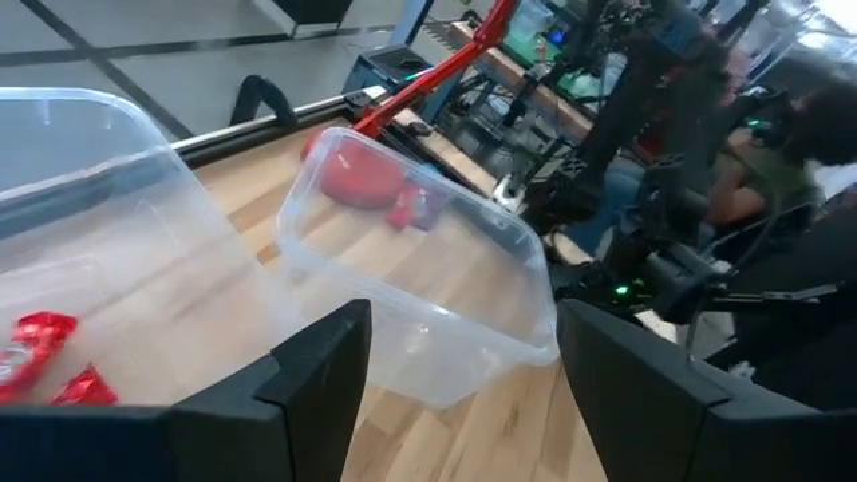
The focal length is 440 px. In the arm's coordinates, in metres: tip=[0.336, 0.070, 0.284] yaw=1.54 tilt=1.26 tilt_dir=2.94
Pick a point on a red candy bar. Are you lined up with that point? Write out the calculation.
Red candy bar: at (43, 330)
Where the gripper would land if lowered straight down: below the picture
Error right in the picture ≈ -0.177 m
Error up in the picture ≈ 0.122 m
Picture right, in the arm's axes = (cos(yaw), sin(yaw)) = (cos(1.54), sin(1.54)) = (0.031, 1.000)
Picture up, in the arm's axes = (-sin(yaw), cos(yaw)) = (-1.000, 0.031)
Move = error right × picture right + error up × picture up = -0.177 × (0.031, 1.000) + 0.122 × (-1.000, 0.031) = (-0.127, -0.173) m
Target = tip + move = (0.336, 0.070) + (-0.127, -0.173) = (0.209, -0.103) m
Length of the move = √((-0.127)² + (-0.173)²) = 0.215 m
Lined up (within 0.02 m)? 0.215 ≥ 0.02, so no
